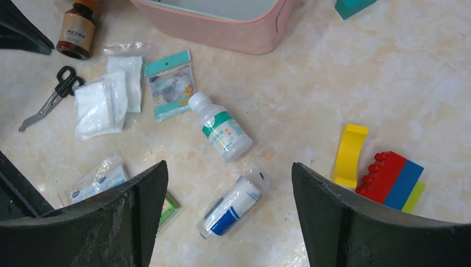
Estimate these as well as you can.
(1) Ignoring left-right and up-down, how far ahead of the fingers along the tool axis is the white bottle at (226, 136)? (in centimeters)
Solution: 11.2cm
